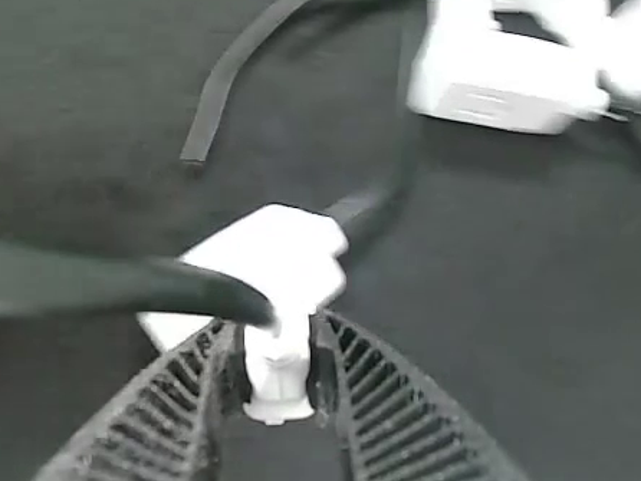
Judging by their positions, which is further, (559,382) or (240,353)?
(559,382)

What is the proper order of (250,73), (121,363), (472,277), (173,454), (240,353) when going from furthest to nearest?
(250,73) > (472,277) > (121,363) > (240,353) > (173,454)

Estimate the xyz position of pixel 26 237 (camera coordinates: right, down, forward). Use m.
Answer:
(-0.088, -0.001, 0.197)

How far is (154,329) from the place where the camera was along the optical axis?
0.18 meters

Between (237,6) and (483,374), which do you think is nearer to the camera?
(483,374)

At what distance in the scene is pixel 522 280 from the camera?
210mm

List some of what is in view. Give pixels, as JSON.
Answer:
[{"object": "white plug", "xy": [266, 267]}]

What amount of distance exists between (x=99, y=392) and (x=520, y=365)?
0.404 feet

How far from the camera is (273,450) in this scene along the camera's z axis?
0.18 metres

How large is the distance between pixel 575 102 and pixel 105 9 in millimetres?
165

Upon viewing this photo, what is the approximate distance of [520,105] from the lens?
214 mm

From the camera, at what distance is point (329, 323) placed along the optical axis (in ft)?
0.43

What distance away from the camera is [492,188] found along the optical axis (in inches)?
8.76

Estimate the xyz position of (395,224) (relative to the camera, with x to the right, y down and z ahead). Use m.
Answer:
(0.025, -0.005, 0.213)

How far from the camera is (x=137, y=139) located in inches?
8.43

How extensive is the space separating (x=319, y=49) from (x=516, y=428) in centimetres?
14.5

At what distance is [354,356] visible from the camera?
4.72 inches

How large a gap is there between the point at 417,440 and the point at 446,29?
15.9 cm
